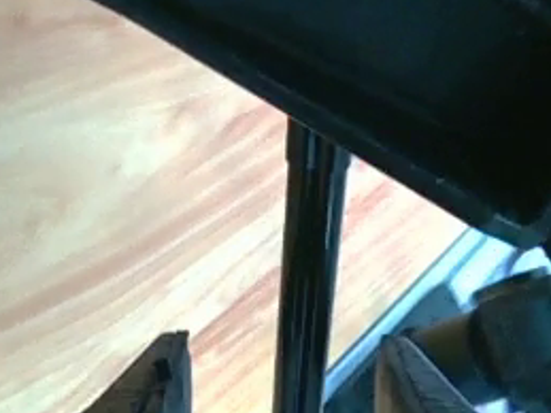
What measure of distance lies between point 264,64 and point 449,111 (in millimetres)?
22

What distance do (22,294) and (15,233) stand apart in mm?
31

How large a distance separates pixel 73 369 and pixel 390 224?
331 millimetres

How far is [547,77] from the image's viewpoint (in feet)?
0.338

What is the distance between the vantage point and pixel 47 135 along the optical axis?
47.7cm

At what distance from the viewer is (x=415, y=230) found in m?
0.731

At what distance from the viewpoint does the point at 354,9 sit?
103mm

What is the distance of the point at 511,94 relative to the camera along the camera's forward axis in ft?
0.345

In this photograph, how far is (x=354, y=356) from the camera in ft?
1.973

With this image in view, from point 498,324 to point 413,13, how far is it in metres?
0.488

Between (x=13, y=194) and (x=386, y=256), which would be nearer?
(x=13, y=194)

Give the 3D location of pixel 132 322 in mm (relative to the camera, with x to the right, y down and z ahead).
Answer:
(-73, 60, 473)

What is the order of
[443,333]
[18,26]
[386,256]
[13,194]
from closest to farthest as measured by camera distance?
[13,194], [18,26], [443,333], [386,256]

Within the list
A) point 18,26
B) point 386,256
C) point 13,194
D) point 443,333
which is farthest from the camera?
point 386,256

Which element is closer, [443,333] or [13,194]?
[13,194]

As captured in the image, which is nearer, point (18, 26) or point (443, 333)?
point (18, 26)

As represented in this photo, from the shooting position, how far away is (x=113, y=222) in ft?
1.603

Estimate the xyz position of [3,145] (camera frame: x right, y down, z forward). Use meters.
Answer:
(-0.133, -0.029, 0.453)

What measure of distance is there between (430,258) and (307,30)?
645mm

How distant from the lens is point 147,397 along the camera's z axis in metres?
0.112

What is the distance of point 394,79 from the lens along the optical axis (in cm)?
10.6

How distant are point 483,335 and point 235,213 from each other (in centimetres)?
17.4

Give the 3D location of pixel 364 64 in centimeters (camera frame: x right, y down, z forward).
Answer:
(1.0, -1.6, 10.6)
